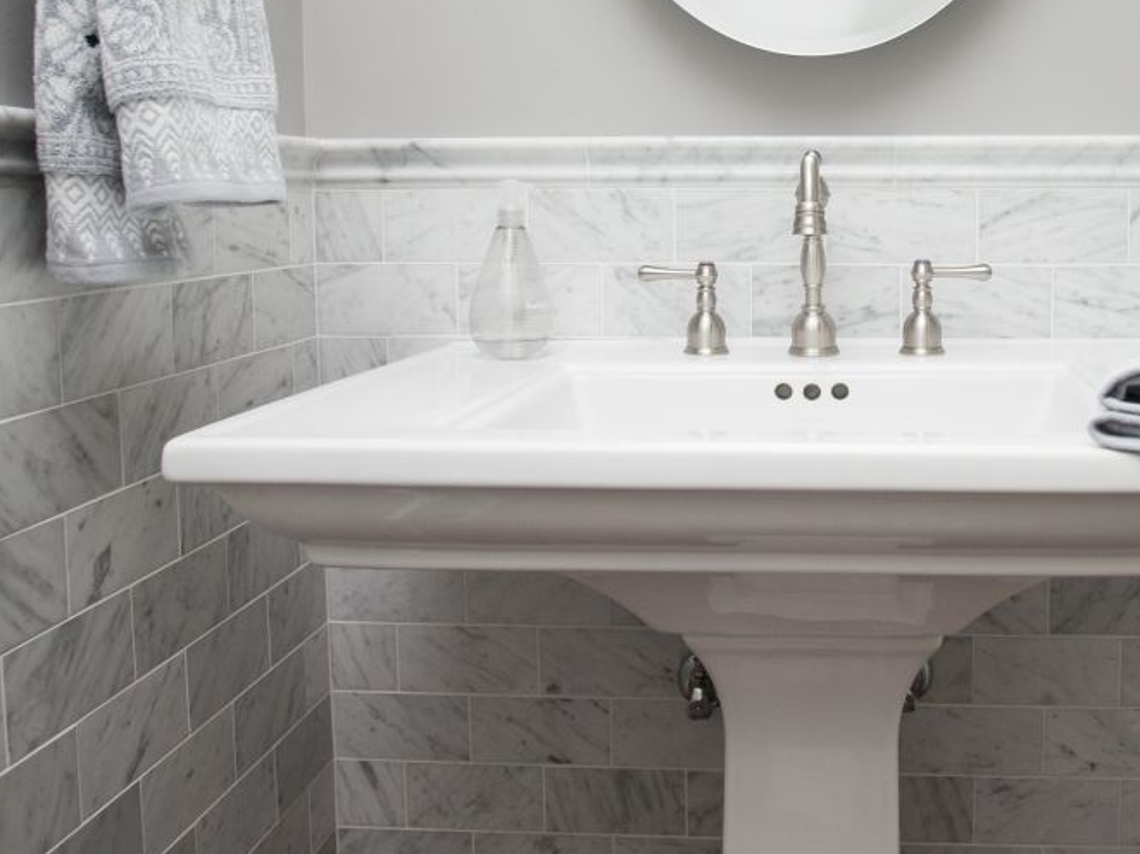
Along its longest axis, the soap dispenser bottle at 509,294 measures 12.7 cm.
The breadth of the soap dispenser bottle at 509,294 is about 5.8 cm.
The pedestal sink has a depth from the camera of 107.3 cm.
